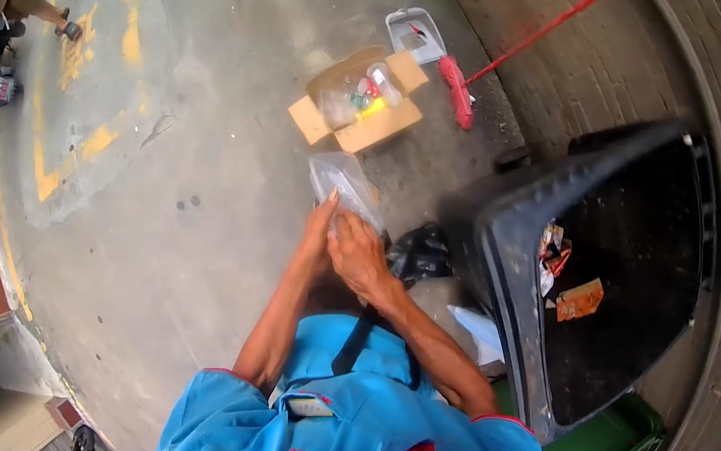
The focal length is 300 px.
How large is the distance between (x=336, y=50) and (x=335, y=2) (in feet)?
1.099

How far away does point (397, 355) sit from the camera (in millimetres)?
520

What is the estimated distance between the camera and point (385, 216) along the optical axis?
1303 mm

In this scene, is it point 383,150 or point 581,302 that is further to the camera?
point 383,150

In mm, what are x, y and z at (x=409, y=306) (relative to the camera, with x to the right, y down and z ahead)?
(72, 120, 426)

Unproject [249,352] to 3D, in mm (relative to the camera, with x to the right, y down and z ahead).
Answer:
(-166, 195, 405)

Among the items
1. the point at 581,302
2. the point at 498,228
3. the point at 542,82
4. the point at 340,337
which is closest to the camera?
the point at 498,228

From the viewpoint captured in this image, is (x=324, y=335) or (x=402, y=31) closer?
(x=324, y=335)

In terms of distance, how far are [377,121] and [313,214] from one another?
720 millimetres

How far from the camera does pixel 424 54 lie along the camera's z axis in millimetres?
1169

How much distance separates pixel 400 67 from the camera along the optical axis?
40.30 inches

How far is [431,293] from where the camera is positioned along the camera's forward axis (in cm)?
133.7

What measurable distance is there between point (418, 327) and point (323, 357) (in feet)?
0.613

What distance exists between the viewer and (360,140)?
107.3 centimetres

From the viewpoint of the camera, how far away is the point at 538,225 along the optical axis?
37.2 centimetres

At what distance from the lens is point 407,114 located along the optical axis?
1.056 metres

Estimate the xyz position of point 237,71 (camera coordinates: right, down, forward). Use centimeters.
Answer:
(-58.7, -74.1, 122.1)

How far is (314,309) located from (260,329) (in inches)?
7.81

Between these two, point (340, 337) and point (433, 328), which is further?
point (340, 337)

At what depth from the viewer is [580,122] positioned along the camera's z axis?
85.1cm

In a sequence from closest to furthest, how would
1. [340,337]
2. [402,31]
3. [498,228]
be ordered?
[498,228] → [340,337] → [402,31]

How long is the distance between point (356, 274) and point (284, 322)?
136mm

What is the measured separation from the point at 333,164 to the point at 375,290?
0.266 meters
